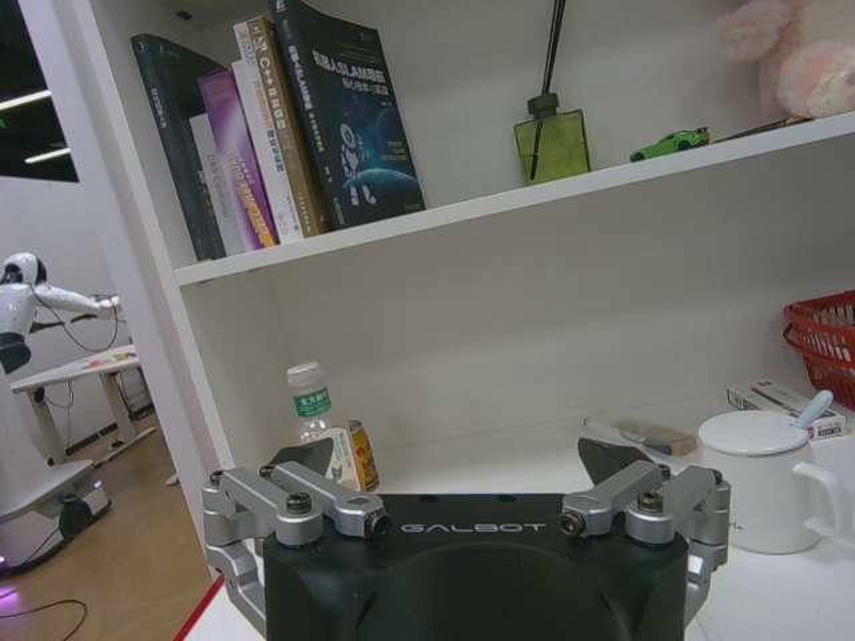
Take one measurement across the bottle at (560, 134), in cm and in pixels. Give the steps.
Real span ~ 8.5 cm
Edges: (517, 143), (584, 130)
Span in the image = sqrt((584 - 517)**2 + (143 - 130)**2) = 68 px
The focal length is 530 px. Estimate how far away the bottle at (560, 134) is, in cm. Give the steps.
Depth = focal length * real span / span in the image = 530 * 8.5 / 68 = 66.2 cm
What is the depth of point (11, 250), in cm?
367.0
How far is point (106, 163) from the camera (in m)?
0.78
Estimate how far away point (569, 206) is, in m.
0.64
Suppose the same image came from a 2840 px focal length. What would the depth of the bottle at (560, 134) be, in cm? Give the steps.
Depth = focal length * real span / span in the image = 2840 * 8.5 / 68 = 355.0 cm
